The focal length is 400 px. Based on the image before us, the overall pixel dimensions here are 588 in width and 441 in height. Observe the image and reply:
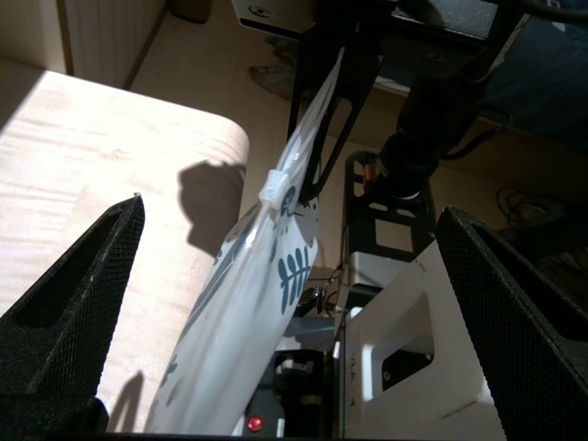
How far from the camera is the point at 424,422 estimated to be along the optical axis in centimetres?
31.2

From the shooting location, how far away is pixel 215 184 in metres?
0.361

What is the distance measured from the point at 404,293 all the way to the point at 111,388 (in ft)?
0.896

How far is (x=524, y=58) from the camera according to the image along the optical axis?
1.331 m

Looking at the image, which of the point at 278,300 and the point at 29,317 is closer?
the point at 29,317

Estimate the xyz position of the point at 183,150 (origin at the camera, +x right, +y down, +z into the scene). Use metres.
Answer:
(-0.105, -0.065, 0.370)

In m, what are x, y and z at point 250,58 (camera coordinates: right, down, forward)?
(-0.201, -0.737, 1.819)

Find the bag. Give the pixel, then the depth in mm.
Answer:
[247, 276], 132 mm

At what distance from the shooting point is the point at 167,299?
0.282 metres

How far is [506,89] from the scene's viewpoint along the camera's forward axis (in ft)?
4.540

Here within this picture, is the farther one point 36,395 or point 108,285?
point 108,285

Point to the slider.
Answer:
(274, 187)

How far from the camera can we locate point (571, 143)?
1.507m

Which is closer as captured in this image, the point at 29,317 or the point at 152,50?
the point at 29,317

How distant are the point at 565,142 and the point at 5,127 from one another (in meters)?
1.710

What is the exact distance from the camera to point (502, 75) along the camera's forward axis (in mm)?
1350

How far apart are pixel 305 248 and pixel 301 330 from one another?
2.293ft

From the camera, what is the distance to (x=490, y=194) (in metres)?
1.805

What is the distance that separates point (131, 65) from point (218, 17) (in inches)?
26.48
